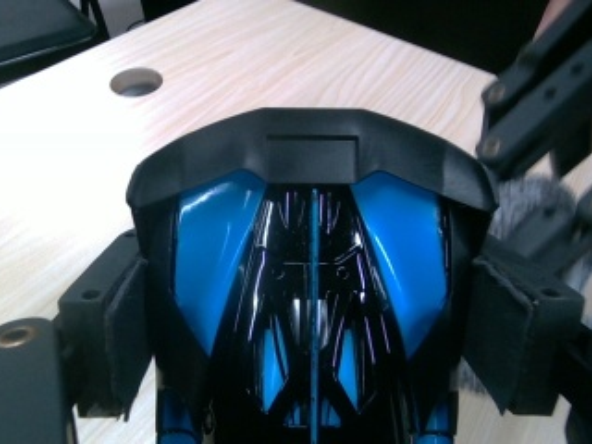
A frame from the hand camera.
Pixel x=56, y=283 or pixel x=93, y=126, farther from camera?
pixel x=93, y=126
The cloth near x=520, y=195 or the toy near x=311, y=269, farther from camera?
the cloth
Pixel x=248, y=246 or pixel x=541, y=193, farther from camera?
pixel x=541, y=193
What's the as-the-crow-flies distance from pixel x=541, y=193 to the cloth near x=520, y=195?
5 mm
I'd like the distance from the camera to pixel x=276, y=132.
73 mm
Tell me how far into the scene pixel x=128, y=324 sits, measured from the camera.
70 mm
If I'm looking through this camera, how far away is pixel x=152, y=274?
78 mm
